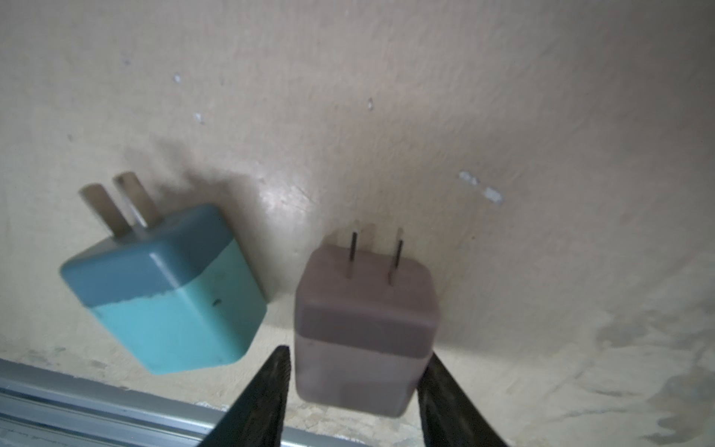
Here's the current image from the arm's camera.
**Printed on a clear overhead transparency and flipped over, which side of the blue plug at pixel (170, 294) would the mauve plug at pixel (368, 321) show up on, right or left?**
left

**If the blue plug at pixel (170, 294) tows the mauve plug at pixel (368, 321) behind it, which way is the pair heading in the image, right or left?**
left

